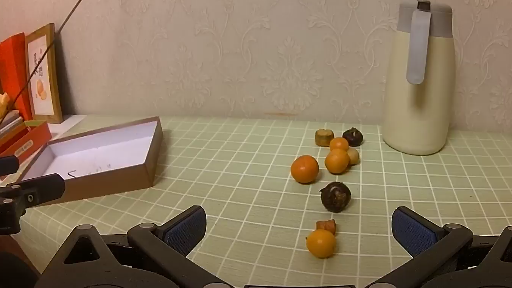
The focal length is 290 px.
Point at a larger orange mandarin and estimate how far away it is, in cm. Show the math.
Pixel: (305, 168)
Endpoints: (297, 181), (313, 157)
Apparent size = sqrt((313 - 297)**2 + (181 - 157)**2) = 29 px
Physical size ~ 4.3 cm
Distance = focal length * physical size / apparent size = 290 * 4.3 / 29 = 43.0 cm
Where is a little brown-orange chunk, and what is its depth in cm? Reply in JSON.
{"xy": [326, 225], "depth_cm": 32.6}
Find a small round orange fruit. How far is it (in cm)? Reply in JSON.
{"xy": [320, 243], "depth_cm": 29.4}
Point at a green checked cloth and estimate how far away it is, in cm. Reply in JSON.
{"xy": [232, 167], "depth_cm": 47.6}
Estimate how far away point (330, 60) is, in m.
0.575
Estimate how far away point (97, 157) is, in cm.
50.7
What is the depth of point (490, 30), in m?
0.467
